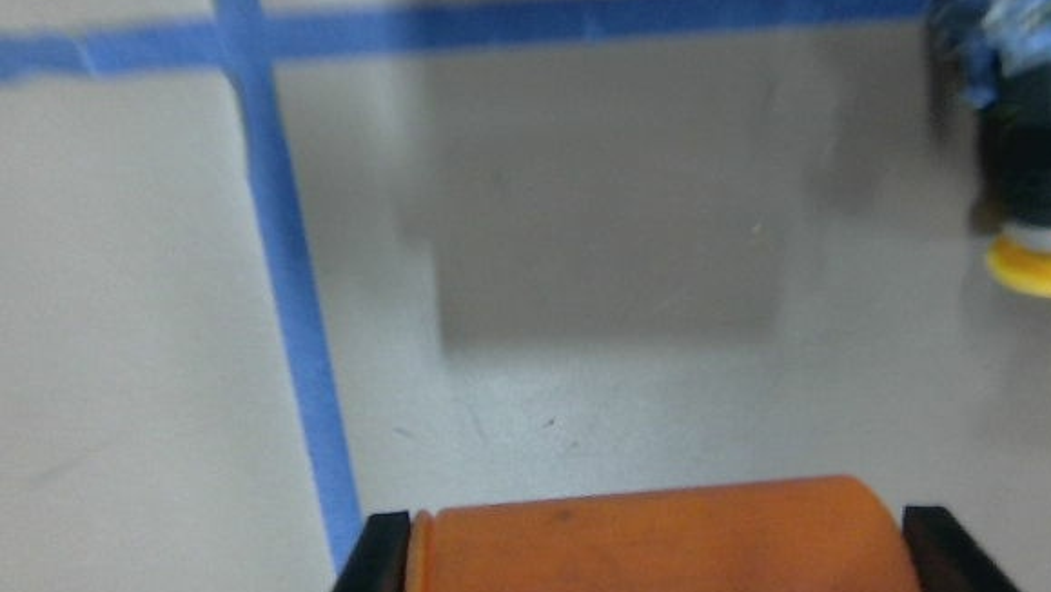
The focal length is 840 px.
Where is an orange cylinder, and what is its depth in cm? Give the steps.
Location: (781, 571)
Endpoints: (407, 570), (912, 570)
Apparent size = 912 − 407 = 505 px
Real size ≈ 7.8 cm
Distance = focal length × real size ÷ apparent size = 840 × 7.8 ÷ 505 = 13.0 cm
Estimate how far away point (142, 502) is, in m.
0.212
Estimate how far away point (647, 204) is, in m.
0.196
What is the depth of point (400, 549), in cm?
13.4
